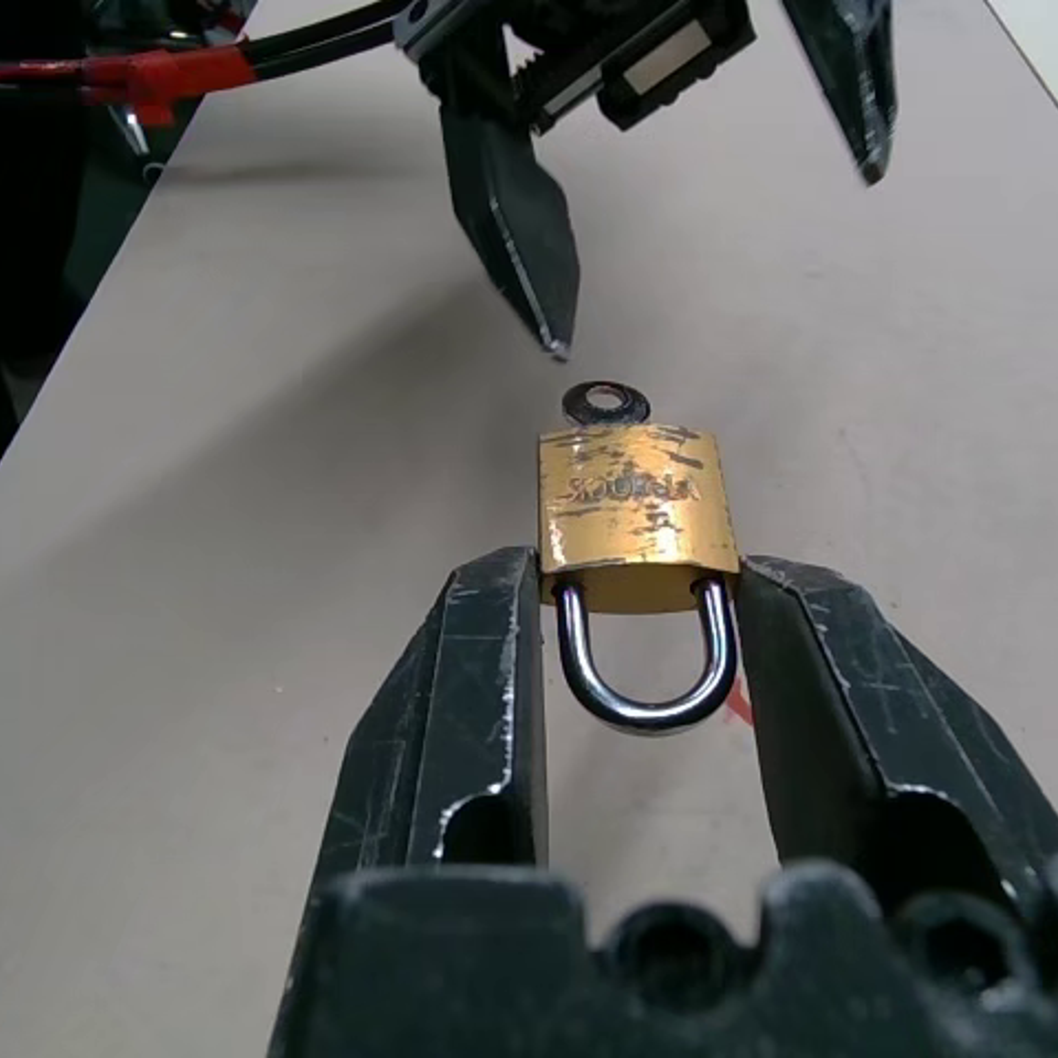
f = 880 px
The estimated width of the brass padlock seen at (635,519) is 23 mm.
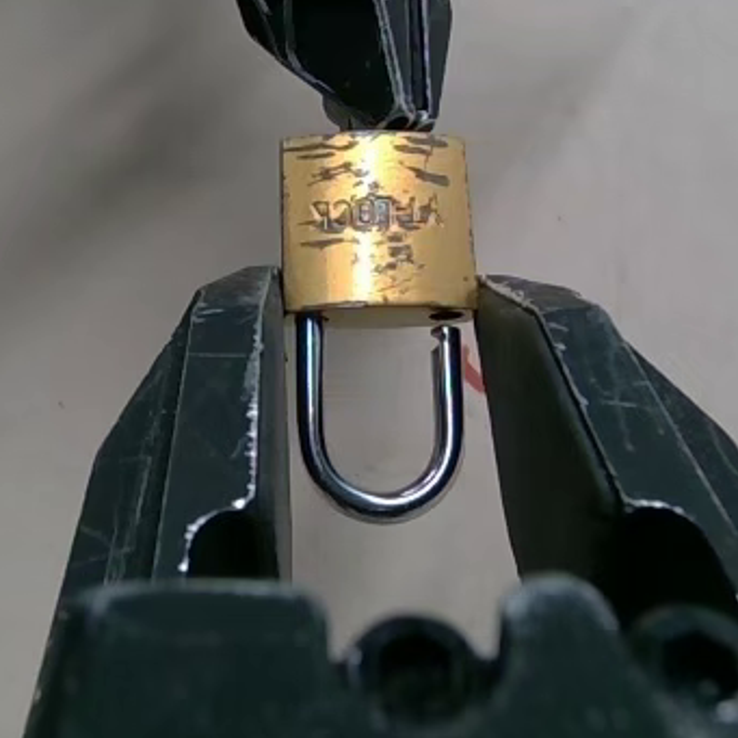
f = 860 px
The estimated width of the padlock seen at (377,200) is 20 mm.
